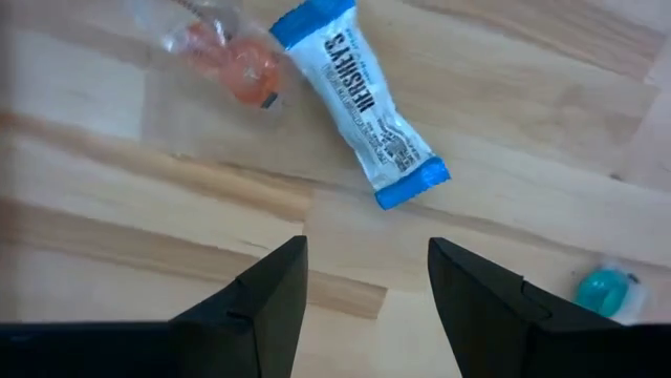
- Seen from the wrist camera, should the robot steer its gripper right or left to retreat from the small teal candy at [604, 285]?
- left
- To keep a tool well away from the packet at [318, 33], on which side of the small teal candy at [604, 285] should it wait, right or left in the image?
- right
